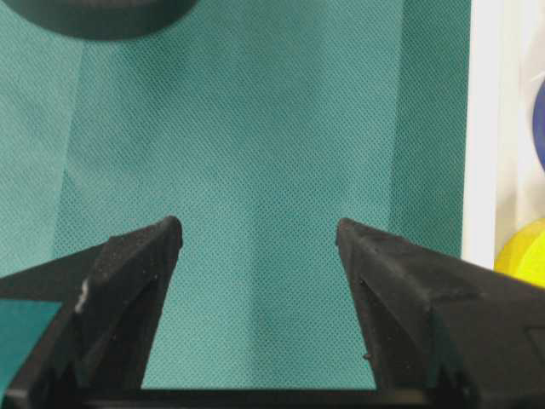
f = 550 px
The range from the camera to the spot at pixel [345, 283] is 21.7 centimeters.
The distance from the camera to the spot at pixel [449, 181] is 22.5 centimeters.
Straight-line distance, the spot at pixel [449, 181] to the spot at pixel [218, 202]: 9.4 centimeters.
